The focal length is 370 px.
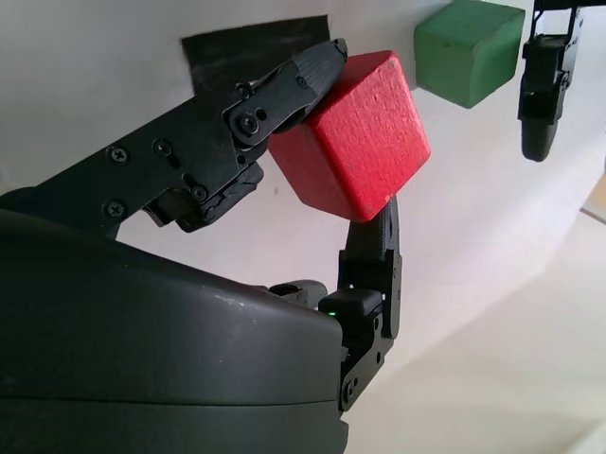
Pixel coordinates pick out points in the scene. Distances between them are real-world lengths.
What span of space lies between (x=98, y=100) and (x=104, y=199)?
0.131 m

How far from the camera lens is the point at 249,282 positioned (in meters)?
0.307

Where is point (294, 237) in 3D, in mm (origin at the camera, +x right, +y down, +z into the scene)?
(-14, 8, 305)

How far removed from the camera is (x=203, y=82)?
195 millimetres

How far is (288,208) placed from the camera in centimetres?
28.5

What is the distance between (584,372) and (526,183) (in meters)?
0.414

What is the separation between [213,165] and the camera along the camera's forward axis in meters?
0.086

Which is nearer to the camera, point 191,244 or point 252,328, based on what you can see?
point 252,328

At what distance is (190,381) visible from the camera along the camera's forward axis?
61 mm

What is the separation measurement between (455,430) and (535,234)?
13.33 inches

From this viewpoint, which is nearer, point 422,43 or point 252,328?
point 252,328

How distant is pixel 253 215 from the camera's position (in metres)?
0.271

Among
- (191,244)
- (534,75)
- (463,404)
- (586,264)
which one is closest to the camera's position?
(534,75)

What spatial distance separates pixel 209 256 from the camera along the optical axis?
270mm

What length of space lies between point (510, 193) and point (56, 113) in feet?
1.480

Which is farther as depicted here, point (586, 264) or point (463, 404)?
point (586, 264)

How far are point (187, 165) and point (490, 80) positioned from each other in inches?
9.00

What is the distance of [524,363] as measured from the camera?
0.660 meters

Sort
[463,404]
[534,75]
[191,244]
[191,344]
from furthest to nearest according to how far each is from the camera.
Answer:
[463,404], [191,244], [534,75], [191,344]

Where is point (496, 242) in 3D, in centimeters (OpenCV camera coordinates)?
(25.3, 2.0, 50.5)

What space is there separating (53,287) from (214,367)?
0.029 metres

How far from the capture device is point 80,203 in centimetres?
6.9

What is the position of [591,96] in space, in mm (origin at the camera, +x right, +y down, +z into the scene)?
(314, -147, 413)
